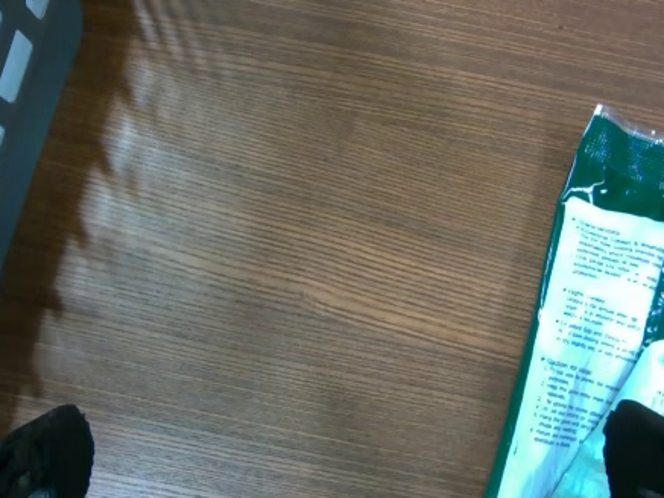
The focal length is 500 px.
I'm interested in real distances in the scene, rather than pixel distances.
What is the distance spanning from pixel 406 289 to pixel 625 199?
114mm

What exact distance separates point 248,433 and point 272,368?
0.03 m

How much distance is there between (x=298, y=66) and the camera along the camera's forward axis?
0.825ft

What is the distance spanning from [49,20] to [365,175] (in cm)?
15.4

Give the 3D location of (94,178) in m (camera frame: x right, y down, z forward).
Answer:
(-0.116, -0.035, 0.247)

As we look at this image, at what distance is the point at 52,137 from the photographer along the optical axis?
0.25m

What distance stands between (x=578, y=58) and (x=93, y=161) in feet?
0.82

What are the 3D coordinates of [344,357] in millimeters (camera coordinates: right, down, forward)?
(6, 52, 237)

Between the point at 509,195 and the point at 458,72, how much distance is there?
0.07 metres

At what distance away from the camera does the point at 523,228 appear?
242 mm

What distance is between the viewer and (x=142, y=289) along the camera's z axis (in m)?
0.24

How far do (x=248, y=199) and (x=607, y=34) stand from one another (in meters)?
0.20

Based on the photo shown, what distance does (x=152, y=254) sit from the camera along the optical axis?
0.796 feet

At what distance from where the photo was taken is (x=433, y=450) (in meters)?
0.23

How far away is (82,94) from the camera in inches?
9.88

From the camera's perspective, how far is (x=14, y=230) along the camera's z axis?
0.24 meters

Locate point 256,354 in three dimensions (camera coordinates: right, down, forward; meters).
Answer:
(-0.036, 0.051, 0.238)

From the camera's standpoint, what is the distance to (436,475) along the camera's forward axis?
23.1 cm
